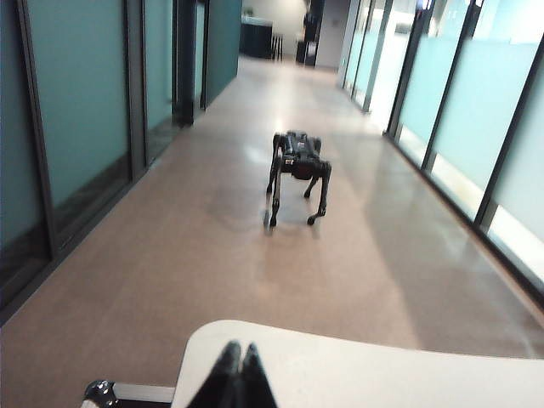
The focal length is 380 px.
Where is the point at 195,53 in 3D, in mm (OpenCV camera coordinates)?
(-924, -1685, 4294)

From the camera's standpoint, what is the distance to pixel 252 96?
20.062 feet

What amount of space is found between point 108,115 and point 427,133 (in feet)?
9.481

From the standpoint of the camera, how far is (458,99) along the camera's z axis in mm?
3232

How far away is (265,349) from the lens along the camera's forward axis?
1.428 feet

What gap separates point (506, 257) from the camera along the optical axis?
90.03 inches

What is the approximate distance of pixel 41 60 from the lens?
1.537m

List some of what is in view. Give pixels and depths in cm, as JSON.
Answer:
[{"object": "metal fitting", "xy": [100, 392], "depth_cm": 64.0}]

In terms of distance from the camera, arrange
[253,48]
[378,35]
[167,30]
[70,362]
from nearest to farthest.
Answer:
[70,362] → [167,30] → [378,35] → [253,48]

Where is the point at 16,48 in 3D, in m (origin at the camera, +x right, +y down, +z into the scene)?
(-0.928, -0.552, 1.362)

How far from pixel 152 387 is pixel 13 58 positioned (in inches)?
50.92

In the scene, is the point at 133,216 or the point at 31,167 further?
the point at 133,216

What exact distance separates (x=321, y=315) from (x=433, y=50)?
330.0cm

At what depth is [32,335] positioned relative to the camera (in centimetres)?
141.9

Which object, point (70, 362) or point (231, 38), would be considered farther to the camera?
point (231, 38)

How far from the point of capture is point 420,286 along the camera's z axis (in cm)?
200.3

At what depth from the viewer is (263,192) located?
113.27 inches

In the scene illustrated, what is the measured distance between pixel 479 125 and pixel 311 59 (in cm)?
537.6
